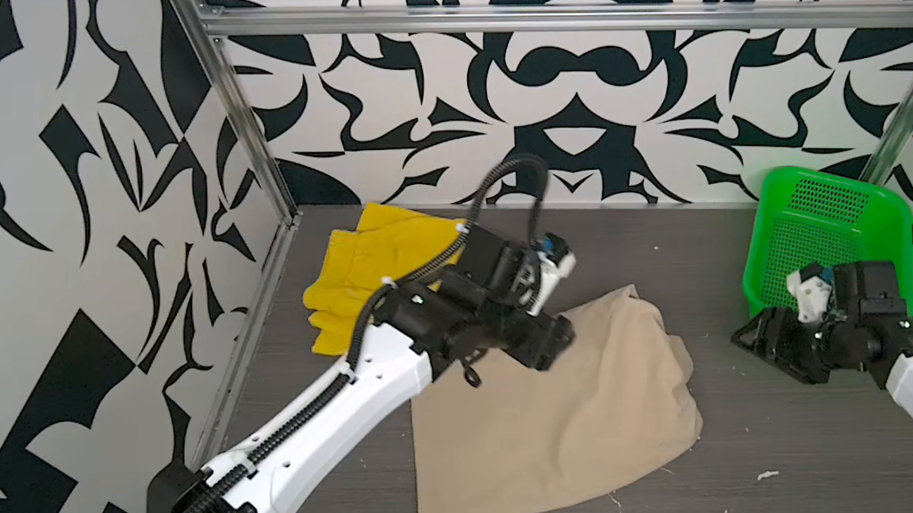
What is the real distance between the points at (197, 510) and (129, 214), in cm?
60.5
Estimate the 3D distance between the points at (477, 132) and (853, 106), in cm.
70.8
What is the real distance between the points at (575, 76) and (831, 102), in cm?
48.0
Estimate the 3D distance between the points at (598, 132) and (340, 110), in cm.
48.3
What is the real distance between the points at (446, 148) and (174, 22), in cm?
47.4
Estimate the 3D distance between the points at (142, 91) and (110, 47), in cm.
8.3
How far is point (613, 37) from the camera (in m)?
1.010
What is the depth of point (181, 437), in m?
0.935
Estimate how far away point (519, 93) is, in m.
1.093
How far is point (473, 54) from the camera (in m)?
1.033
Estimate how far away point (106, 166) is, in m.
0.780
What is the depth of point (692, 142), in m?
1.184
